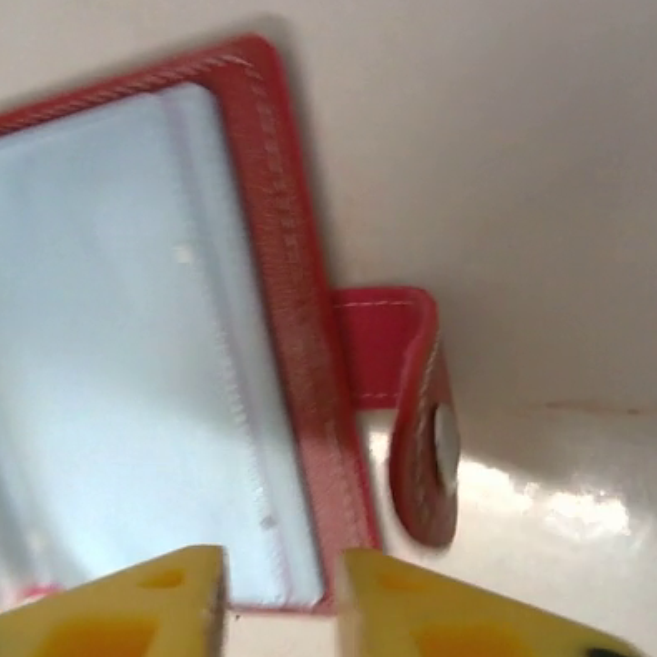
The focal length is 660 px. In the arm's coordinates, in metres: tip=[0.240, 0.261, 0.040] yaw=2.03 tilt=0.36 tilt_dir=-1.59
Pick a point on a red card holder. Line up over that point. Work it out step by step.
Red card holder: pixel (355, 350)
Where the gripper would land: (331, 481)
Offset right in the picture ≈ 0.003 m
Offset up in the picture ≈ 0.025 m
Picture right, in the arm's axes = (cos(yaw), sin(yaw)) = (cos(2.03), sin(2.03)) = (-0.443, 0.896)
Picture up, in the arm's axes = (-sin(yaw), cos(yaw)) = (-0.896, -0.443)
Move = offset right * picture right + offset up * picture up = 0.003 * (-0.443, 0.896) + 0.025 * (-0.896, -0.443) = (-0.024, -0.008) m
Target = tip + move = (0.240, 0.261) + (-0.024, -0.008) = (0.216, 0.253) m
Distance to move = sqrt((-0.024)^2 + (-0.008)^2) = 0.025 m
Lined up already (within 0.02 m)? 0.025 >= 0.02, so no
